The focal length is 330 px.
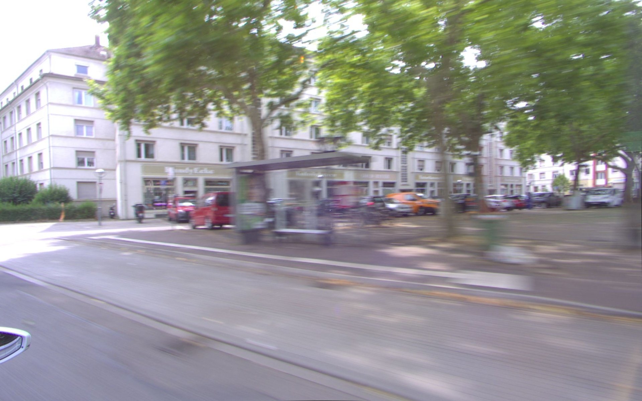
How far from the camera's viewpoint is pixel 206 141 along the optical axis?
1224 inches

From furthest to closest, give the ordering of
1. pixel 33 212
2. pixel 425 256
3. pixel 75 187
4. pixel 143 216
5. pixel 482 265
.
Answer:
pixel 75 187 > pixel 33 212 > pixel 143 216 > pixel 425 256 > pixel 482 265

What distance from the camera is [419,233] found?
12814 mm

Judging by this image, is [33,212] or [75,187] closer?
[33,212]

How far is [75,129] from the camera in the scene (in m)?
32.9

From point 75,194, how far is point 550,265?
39409mm

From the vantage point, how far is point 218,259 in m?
8.44

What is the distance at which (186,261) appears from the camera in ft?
28.6

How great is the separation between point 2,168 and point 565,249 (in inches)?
2510

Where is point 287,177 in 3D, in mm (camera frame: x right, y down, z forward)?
(-3662, -3094, 35793)

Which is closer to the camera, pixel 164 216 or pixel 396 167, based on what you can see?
pixel 164 216

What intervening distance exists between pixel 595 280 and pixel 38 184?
38462mm

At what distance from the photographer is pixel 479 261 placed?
7044 millimetres

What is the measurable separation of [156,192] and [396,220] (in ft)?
82.3

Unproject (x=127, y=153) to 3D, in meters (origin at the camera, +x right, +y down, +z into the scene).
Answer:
(-16.29, -4.26, 27.59)

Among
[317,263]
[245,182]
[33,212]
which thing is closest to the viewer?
[317,263]

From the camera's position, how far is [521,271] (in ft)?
20.1

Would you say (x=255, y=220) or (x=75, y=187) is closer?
(x=255, y=220)

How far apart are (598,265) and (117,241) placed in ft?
44.7

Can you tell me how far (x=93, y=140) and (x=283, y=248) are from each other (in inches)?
1325

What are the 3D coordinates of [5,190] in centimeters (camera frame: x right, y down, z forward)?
(-2653, -130, 2753)

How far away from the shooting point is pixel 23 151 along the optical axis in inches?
1517

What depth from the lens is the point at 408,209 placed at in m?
22.7
